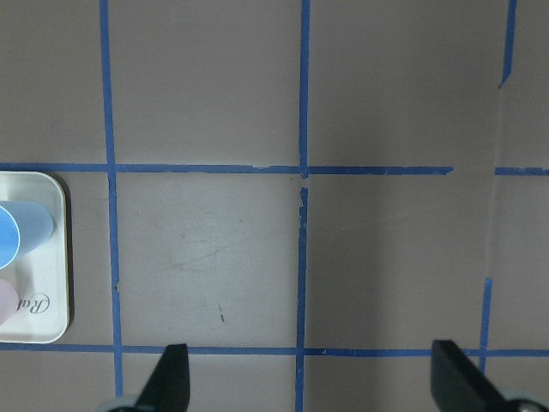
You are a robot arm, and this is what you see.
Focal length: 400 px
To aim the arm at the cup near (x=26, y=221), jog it 29 centimeters left and 1 centimeter up.
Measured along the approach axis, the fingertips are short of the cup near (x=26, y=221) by 28 centimeters.
